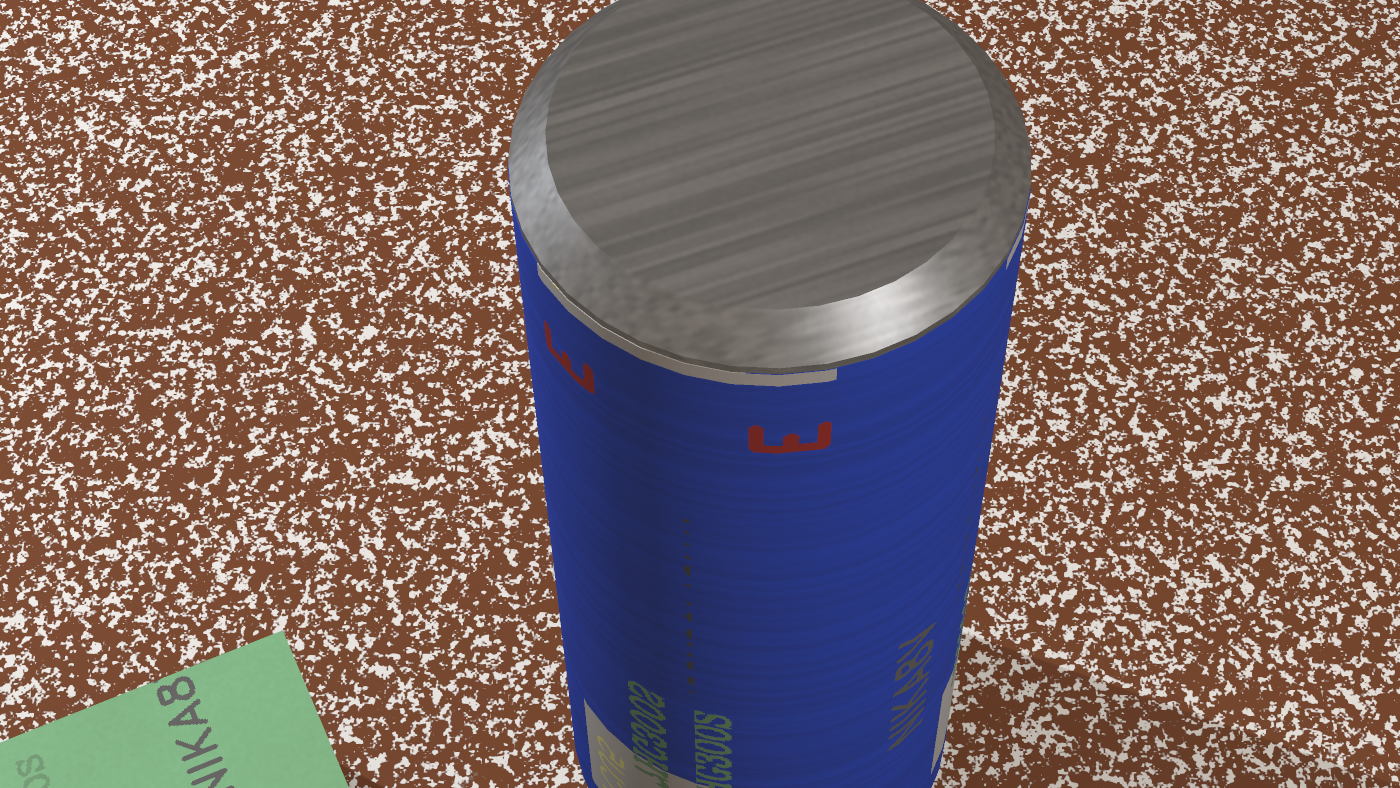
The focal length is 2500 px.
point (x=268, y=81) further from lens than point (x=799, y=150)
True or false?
true
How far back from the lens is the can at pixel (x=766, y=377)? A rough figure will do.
24 cm
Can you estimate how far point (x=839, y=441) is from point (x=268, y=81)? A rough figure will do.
21 cm
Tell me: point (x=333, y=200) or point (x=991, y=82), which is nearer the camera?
point (x=991, y=82)
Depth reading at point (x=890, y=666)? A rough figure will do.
30 cm
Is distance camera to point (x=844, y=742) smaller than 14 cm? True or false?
false
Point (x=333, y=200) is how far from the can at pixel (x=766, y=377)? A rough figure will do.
19 cm
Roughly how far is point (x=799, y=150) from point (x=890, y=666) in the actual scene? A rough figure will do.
8 cm
